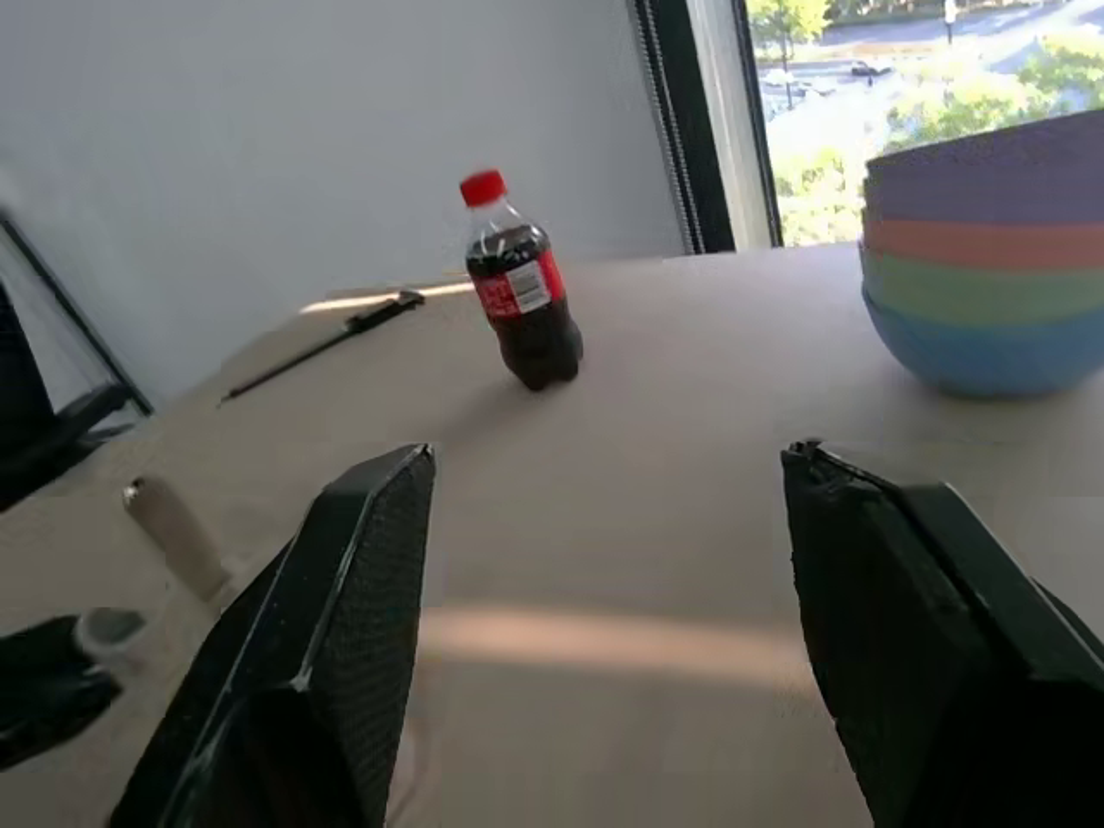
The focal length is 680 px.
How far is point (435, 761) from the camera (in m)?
0.27
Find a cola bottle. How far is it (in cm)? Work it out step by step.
Pixel: (511, 266)
Edge pixels: (480, 173), (551, 381)
Size in the image = √((551 - 480)² + (381 - 173)²) = 220 px
Real size ≈ 14.6 cm
Depth = focal length × real size / size in the image = 680 × 14.6 / 220 = 45.1 cm
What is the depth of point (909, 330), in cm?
32.7
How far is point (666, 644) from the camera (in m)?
0.28
